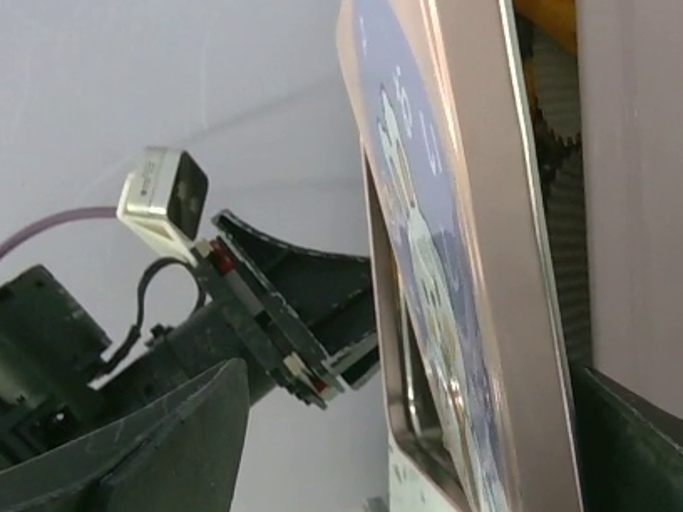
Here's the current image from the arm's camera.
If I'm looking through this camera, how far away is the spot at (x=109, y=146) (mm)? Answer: ~473 mm.
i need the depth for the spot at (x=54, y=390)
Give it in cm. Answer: ~31.0 cm.
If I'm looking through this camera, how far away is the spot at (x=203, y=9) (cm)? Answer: ~45.9 cm.
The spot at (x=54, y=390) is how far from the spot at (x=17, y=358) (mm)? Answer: ~21 mm.
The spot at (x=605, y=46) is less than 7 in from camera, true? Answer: Yep.
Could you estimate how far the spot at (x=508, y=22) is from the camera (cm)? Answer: ~9.7 cm.
